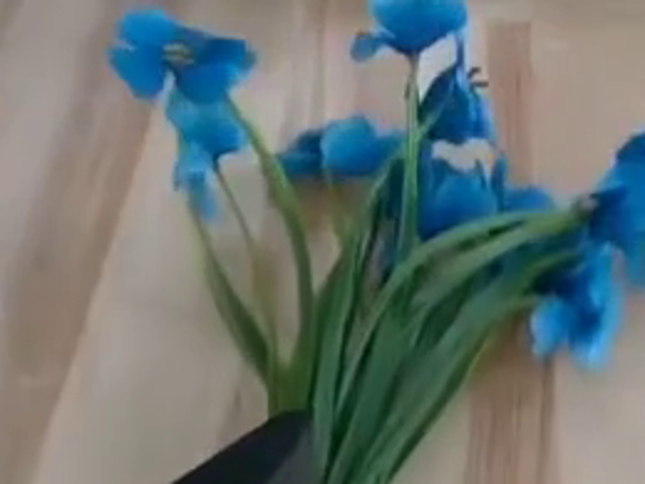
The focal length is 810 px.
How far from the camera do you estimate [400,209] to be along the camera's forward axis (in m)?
0.230

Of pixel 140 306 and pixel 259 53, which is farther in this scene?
pixel 259 53

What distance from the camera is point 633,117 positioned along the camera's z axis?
0.889 ft

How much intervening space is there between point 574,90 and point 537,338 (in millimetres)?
113

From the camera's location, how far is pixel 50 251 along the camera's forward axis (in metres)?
0.253

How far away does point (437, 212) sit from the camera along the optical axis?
22.8 cm

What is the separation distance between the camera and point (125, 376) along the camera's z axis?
8.75 inches

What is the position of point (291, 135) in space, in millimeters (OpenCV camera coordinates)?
(-9, -35, 279)

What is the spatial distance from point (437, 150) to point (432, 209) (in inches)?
1.78

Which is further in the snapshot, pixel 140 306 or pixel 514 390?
pixel 140 306

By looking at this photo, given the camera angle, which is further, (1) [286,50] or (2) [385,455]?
(1) [286,50]

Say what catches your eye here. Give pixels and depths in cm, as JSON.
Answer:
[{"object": "blue spray", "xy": [425, 199], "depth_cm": 23.1}]

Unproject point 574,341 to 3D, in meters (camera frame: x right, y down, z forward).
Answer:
(0.068, 0.026, 0.208)

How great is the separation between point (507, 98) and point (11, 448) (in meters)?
0.190

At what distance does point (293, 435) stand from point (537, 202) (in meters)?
0.169

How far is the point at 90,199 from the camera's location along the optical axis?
266 millimetres

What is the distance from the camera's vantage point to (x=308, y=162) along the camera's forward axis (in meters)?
0.266

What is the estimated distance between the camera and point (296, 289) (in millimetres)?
236
